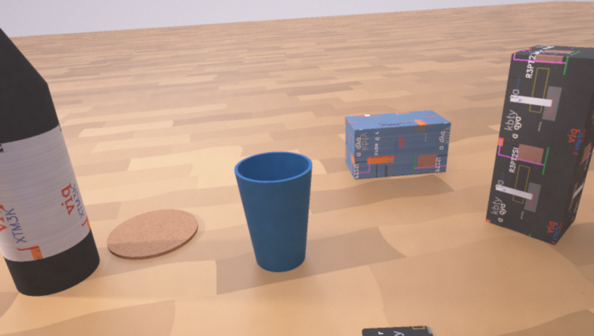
Work out how far the cup seen at x=276, y=206 is from the point at x=361, y=127.
Options: 116 mm | 168 mm | 244 mm
244 mm
Work out how far the coaster seen at x=152, y=234 is from the box seen at x=543, y=141.
Options: 420 mm | 116 mm | 220 mm
420 mm
Work out how far the point at x=277, y=264 is from the point at x=531, y=98.
Options: 128 mm | 288 mm | 86 mm | 192 mm
288 mm
Work out how far the point at x=585, y=149 is from the point at x=111, y=162.
Options: 666 mm | 1131 mm | 1921 mm
666 mm
Work out how far the point at x=426, y=29 is from the point at x=465, y=85.
Options: 1085 mm | 1665 mm | 2557 mm
1665 mm
what is distance of the cup seen at x=276, y=206 to the camera
Options: 350 mm | 160 mm
350 mm
Report the depth value at the coaster seen at x=152, y=234.
Options: 455 mm | 714 mm
455 mm
Find the distance between the box seen at x=543, y=141 and the camera.
Options: 715 mm | 382 mm
382 mm
